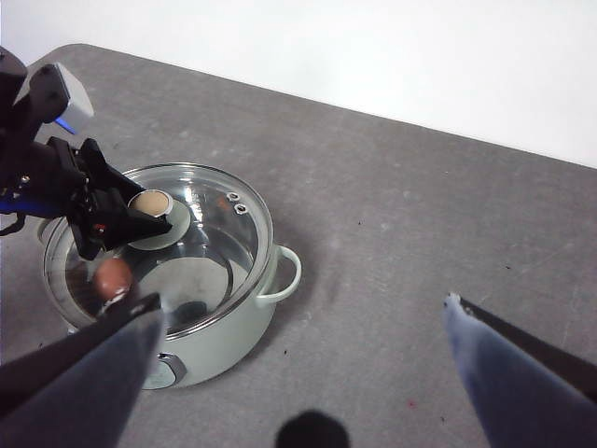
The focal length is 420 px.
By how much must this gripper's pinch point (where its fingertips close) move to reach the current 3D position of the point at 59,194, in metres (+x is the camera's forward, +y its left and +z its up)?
(0.233, 0.214, 0.050)

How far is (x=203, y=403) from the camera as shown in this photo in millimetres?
481

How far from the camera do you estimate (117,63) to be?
94.1 cm

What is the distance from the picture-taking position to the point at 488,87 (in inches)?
29.07

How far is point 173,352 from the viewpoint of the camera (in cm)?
40.2

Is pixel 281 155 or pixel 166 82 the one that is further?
pixel 166 82

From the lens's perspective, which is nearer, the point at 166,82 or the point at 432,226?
the point at 432,226

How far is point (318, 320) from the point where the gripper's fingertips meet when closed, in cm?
43.3

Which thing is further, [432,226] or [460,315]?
[432,226]

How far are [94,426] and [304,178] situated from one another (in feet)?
2.116

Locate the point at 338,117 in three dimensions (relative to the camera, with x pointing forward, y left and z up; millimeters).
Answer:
(841, -64, 211)

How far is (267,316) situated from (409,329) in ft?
0.636

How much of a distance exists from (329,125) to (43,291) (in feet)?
1.811

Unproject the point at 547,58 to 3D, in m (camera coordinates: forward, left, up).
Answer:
(0.669, -0.382, 0.260)

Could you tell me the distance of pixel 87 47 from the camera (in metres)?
0.983

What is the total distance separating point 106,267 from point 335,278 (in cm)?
29.6

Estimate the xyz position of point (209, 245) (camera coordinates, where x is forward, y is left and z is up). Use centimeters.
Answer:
(56.9, 13.1, -3.0)

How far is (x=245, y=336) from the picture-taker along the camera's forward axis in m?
0.461

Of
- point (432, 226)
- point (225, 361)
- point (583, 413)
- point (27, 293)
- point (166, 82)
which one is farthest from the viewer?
point (166, 82)

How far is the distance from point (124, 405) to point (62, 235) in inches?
16.66

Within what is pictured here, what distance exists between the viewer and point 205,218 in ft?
1.778

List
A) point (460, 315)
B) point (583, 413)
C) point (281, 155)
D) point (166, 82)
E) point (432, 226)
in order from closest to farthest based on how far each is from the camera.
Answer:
point (583, 413), point (460, 315), point (432, 226), point (281, 155), point (166, 82)

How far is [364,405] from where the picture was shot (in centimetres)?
48.7

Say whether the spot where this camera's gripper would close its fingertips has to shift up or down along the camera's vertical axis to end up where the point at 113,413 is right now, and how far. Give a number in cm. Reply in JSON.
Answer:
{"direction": "down", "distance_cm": 1.9}

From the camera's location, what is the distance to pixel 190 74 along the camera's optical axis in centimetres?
92.4

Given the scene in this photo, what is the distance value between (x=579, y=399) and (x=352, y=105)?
83.0 centimetres

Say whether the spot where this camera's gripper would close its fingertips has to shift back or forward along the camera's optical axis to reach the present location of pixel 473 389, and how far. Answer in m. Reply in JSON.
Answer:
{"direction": "back", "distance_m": 0.019}
